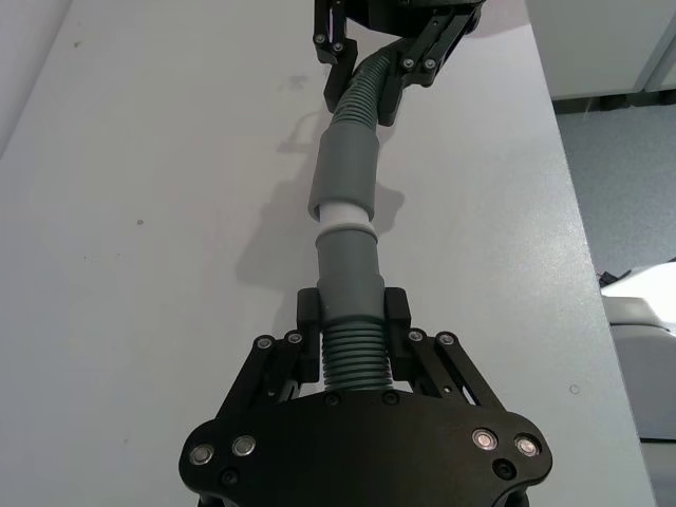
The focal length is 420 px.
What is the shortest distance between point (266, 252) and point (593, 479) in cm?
24.8

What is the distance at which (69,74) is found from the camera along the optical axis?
0.459 meters

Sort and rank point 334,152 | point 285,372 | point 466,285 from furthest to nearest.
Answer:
point 466,285
point 334,152
point 285,372

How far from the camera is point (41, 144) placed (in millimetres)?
399

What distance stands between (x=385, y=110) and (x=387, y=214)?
0.112 m

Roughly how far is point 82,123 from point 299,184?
242 millimetres

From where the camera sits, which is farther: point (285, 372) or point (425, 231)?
point (425, 231)

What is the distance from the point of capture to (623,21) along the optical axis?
3.446ft

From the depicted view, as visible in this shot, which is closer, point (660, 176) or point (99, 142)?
point (99, 142)

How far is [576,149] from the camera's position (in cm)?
125.3

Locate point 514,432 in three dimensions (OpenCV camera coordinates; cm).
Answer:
(4.5, 4.5, 10.5)

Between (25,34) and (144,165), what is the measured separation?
0.269 meters

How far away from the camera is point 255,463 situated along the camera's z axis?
10.0cm

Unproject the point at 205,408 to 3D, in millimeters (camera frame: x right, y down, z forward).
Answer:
(-83, 96, 260)

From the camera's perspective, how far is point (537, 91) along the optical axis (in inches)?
16.02

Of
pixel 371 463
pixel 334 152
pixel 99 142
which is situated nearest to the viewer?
pixel 371 463

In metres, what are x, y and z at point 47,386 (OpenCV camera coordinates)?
(-0.194, 0.087, 0.275)

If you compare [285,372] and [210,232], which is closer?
[285,372]

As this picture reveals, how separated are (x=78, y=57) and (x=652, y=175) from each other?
1.397 meters

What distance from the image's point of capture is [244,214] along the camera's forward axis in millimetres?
340

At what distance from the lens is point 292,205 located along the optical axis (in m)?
0.343

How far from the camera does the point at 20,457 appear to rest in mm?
252

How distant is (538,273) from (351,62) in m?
0.192
